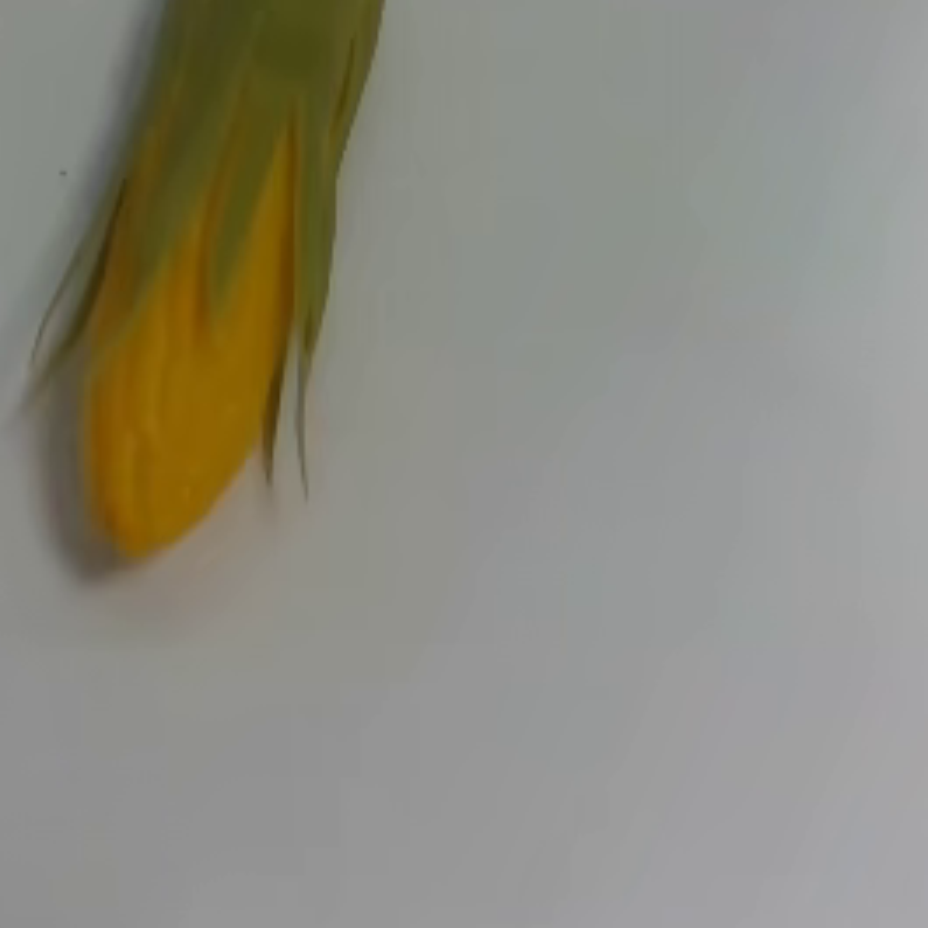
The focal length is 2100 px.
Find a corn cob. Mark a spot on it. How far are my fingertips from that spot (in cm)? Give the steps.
Where the fingertips would meet: at (571, 733), depth ≈ 12.0 cm
Corn cob: at (225, 218), depth ≈ 41.5 cm
Forward = object depth - fingertip depth = 41.5 - 12.0 = 29.5 cm
Right of the fingertips ≈ -5.6 cm
Down from the fingertips ≈ -2.5 cm
Straight-line distance = sqrt(forward^2 + right^2 + down^2) = sqrt(29.5^2 + (-5.6)^2 + (-2.5)^2) = 30.1 cm
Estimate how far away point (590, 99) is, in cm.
50.6
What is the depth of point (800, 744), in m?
0.40
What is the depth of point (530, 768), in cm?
39.5
